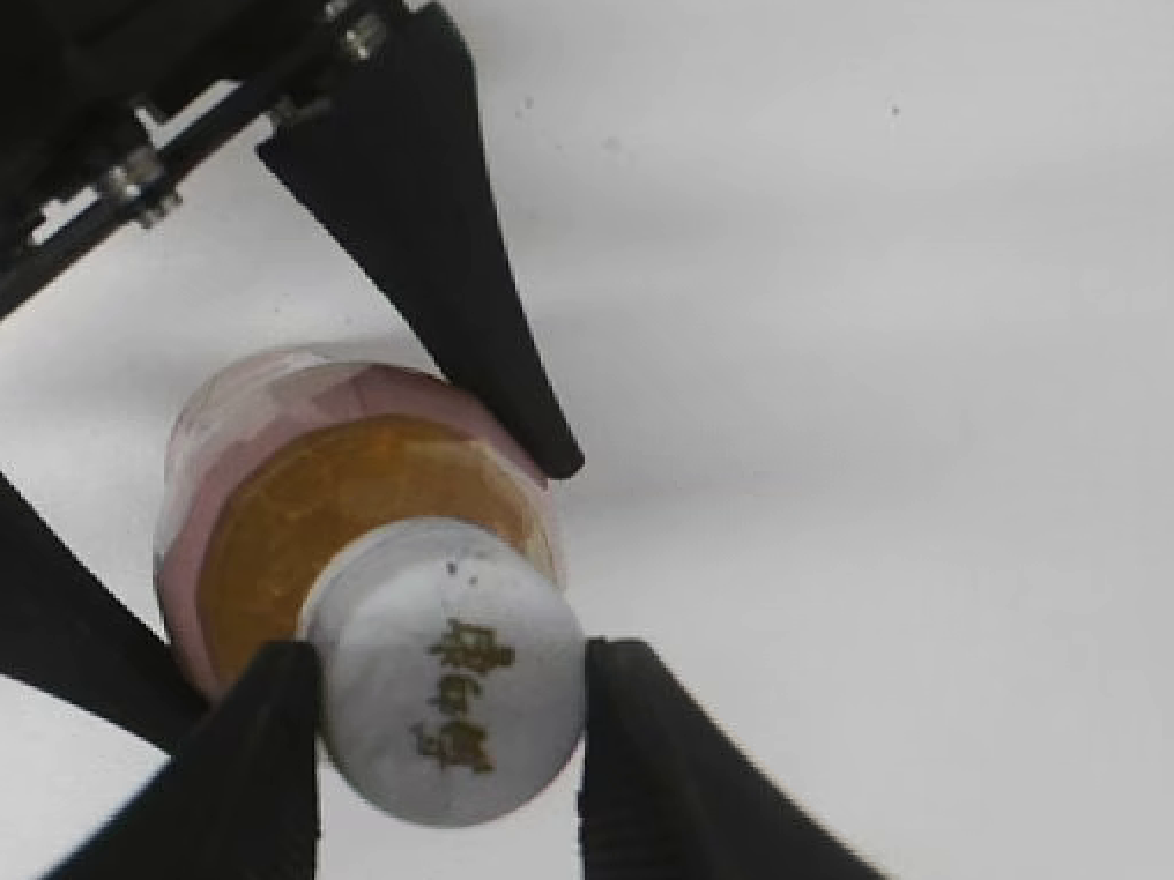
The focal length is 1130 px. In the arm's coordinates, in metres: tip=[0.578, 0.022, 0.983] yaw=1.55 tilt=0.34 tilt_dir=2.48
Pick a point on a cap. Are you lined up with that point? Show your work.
Cap: pixel (449, 703)
Going straight down, the gripper lands at: (455, 728)
Error right in the picture ≈ -0.002 m
Error up in the picture ≈ 0.005 m
Picture right, in the arm's axes = (cos(yaw), sin(yaw)) = (cos(1.55), sin(1.55)) = (0.021, 1.000)
Picture up, in the arm's axes = (-sin(yaw), cos(yaw)) = (-1.000, 0.021)
Move = error right · picture right + error up · picture up = -0.002 · (0.021, 1.000) + 0.005 · (-1.000, 0.021) = (-0.005, -0.002) m
Target = tip + move = (0.578, 0.022) + (-0.005, -0.002) = (0.573, 0.020) m
Distance to move = √((-0.005)² + (-0.002)²) = 0.005 m
Lined up (within 0.02 m)? 0.005 < 0.02, so yes
